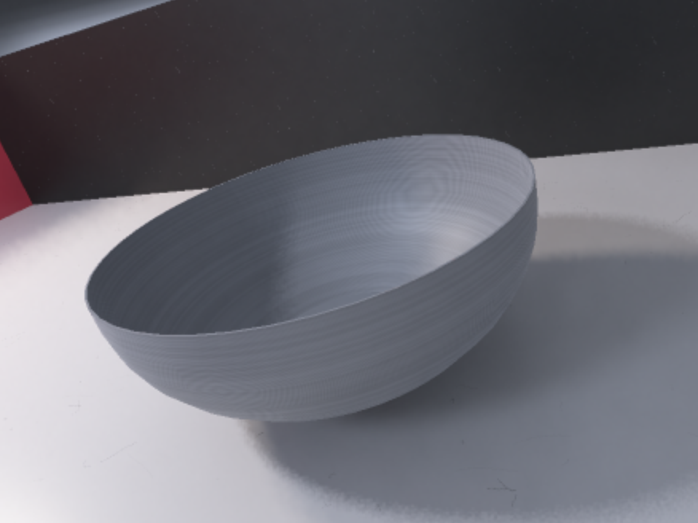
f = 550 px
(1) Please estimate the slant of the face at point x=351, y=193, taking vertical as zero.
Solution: 19 deg
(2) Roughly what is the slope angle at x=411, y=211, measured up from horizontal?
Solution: 56 deg
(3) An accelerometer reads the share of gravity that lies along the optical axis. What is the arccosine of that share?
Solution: 65 deg
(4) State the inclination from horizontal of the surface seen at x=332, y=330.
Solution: 88 deg
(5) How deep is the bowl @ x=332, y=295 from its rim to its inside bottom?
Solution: 83mm
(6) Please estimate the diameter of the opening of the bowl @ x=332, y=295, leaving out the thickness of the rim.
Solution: 217mm
